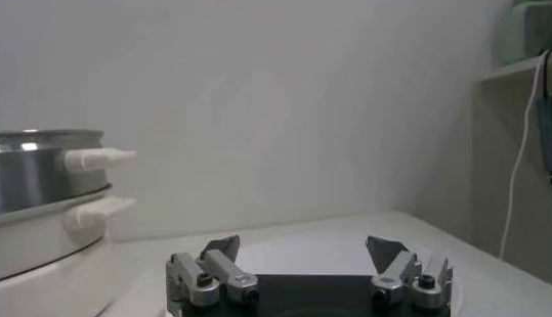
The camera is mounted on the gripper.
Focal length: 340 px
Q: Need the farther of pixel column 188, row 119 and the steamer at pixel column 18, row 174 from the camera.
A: Pixel column 188, row 119
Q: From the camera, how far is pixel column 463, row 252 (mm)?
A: 448mm
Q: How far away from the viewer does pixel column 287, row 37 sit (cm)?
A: 71.4cm
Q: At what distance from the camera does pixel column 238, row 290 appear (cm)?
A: 14.3cm
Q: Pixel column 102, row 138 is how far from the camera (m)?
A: 0.699m
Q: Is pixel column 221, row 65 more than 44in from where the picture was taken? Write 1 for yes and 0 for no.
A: 0
